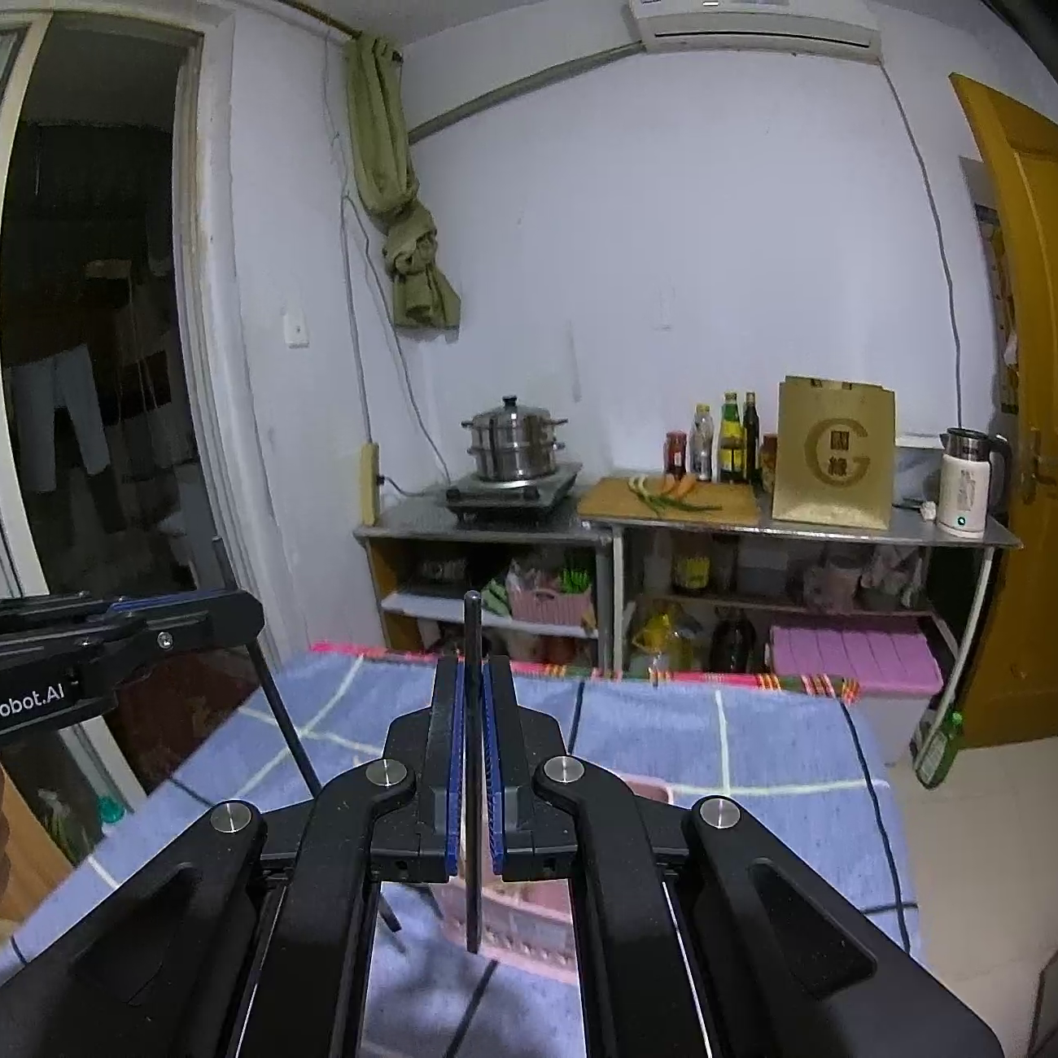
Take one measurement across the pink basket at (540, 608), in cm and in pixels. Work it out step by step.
True size ≈ 22.2 cm
Edge pixels: (511, 608), (592, 607)
Size in pixels = sqrt((592 - 511)^2 + (608 - 607)^2) = 81 px
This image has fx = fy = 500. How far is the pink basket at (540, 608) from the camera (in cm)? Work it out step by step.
Depth = focal length * true size / size in pixels = 500 * 22.2 / 81 = 137.0 cm
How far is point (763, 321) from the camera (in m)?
1.166
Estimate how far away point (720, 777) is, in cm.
41.0
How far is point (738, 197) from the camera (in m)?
1.051
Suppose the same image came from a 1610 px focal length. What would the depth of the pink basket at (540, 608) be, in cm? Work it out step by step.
Depth = focal length * true size / size in pixels = 1610 * 22.2 / 81 = 441.3 cm
